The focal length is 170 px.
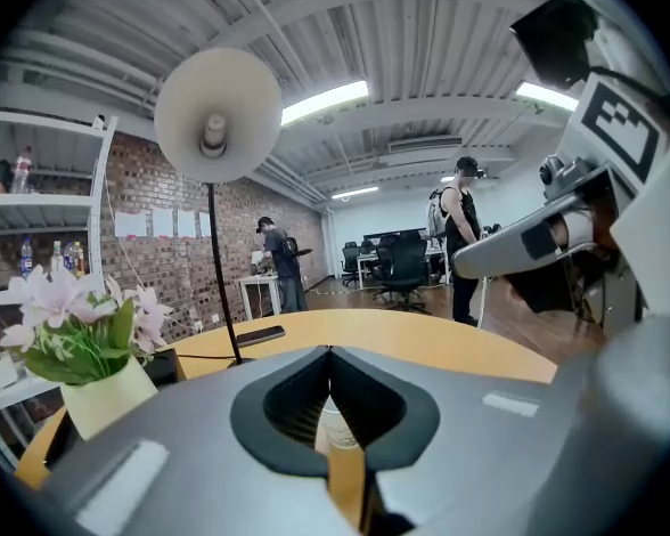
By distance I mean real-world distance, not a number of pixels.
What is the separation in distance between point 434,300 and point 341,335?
8.761 feet

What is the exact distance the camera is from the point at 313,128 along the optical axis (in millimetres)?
1979

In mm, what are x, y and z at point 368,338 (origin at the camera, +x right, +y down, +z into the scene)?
(89, 183, 430)

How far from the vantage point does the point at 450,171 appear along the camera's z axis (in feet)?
12.726

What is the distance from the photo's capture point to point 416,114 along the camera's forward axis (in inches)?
65.82

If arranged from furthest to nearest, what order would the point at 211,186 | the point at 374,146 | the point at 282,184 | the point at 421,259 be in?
the point at 282,184, the point at 374,146, the point at 421,259, the point at 211,186

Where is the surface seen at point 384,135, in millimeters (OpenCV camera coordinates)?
(895, -2310, 2487)

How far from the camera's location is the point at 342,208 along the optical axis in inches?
193.01

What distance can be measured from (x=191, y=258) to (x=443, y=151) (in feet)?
13.563

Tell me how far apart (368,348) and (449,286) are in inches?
140.14

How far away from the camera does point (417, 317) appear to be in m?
0.498

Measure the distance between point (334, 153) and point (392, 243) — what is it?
2.103m

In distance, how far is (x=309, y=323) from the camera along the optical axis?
56.8 cm

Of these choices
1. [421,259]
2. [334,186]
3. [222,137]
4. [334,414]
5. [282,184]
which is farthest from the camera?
[334,186]

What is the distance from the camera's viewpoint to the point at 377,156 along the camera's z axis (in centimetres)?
277.6

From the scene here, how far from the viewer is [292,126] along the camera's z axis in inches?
76.26

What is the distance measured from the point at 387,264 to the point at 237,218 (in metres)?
2.344

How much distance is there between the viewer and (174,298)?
1234 mm

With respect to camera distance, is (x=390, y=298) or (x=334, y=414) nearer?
(x=334, y=414)

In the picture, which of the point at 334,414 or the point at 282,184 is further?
the point at 282,184

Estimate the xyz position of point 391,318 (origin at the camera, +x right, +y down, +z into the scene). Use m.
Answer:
(0.181, 0.163, 0.528)

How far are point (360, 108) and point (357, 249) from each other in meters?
3.145

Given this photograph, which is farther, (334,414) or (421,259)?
(421,259)
